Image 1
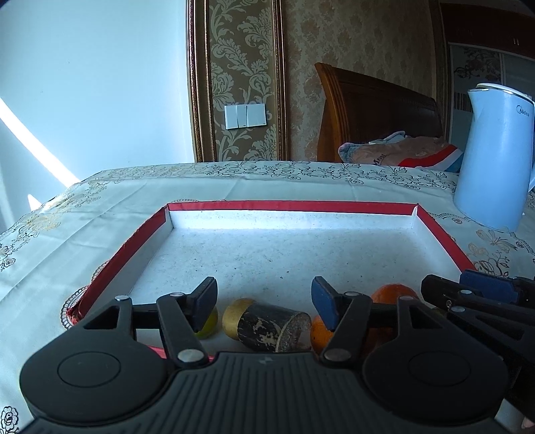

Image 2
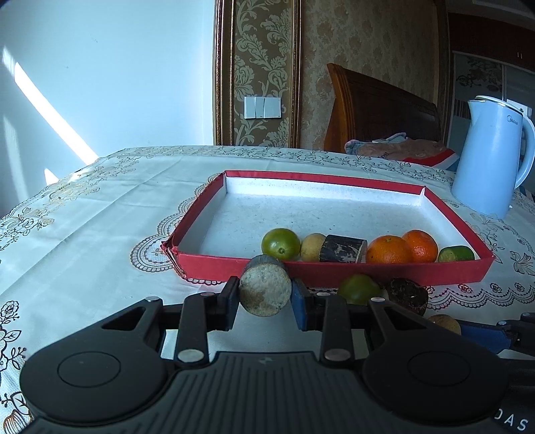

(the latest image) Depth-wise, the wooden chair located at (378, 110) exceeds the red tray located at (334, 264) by 44.1 inches.
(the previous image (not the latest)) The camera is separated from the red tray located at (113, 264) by 7.8 inches.
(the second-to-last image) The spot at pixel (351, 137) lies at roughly 44.5 inches from the camera.
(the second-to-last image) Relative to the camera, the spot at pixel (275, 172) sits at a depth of 20.0 inches.
